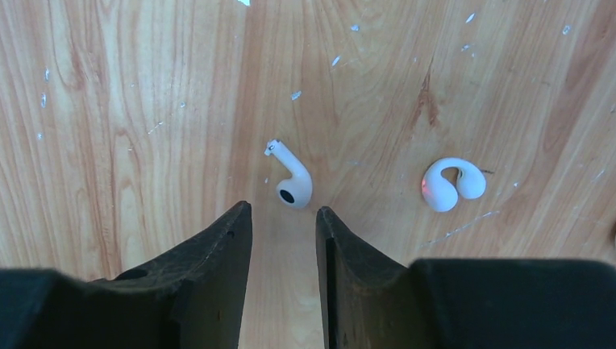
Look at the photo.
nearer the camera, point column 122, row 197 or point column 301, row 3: point column 301, row 3
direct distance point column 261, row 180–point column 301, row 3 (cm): 8
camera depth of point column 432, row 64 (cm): 14
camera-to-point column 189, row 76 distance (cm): 14
